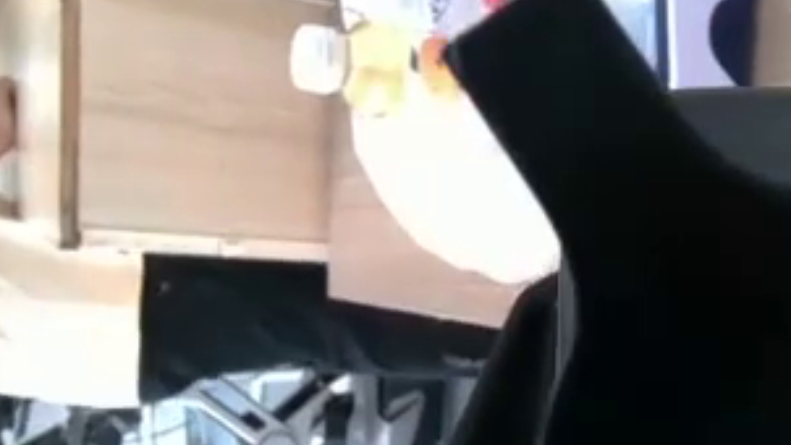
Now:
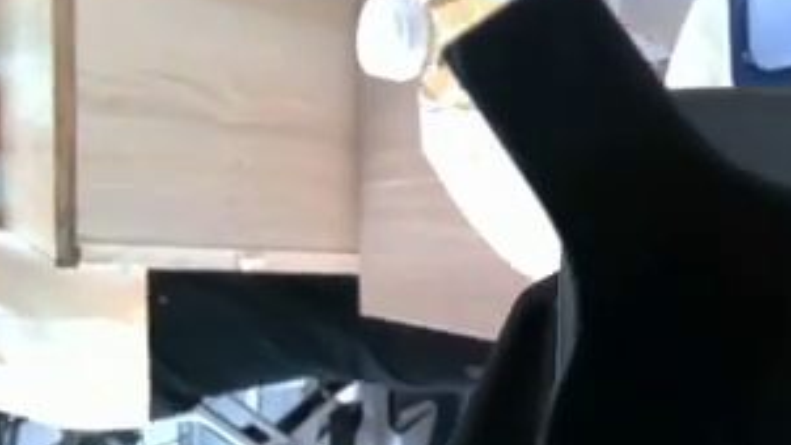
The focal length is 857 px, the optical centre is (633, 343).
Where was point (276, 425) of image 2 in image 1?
[272, 413]
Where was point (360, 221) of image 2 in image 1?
[329, 213]
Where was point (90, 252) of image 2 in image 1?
[90, 236]
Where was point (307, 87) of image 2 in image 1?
[284, 95]
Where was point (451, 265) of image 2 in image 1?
[398, 251]
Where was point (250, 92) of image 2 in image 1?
[233, 100]
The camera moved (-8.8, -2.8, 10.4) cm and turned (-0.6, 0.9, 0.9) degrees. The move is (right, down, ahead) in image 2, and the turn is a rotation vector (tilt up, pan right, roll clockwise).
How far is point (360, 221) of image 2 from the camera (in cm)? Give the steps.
In image 1: (329, 213)
Lens distortion: small
Without the rotation = (329, 213) rotated by (0.6, -0.9, -0.9) degrees = (311, 208)
Parallax in x = 311 - 360 = -49 px
Pixels from centre = 311 - 633 = -322 px
Depth = (focal length · move right - pixels from centre · move ahead) / parallax = (857 · (-8.8) - (-322) · 10.4) / (-49) = (-7541.6 - (-3348.8)) / (-49) = -4192.8 / (-49) = 85.6 cm
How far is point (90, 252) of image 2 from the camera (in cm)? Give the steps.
In image 1: (90, 236)
Lens distortion: small
Without the rotation = (90, 236) rotated by (0.6, -0.9, -0.9) degrees = (68, 234)
Parallax in x = 68 - 90 = -22 px
Pixels from centre = 68 - 633 = -565 px
Depth = (focal length · move right - pixels from centre · move ahead) / parallax = (857 · (-8.8) - (-565) · 10.4) / (-22) = (-7541.6 - (-5876)) / (-22) = -1665.6 / (-22) = 75.7 cm
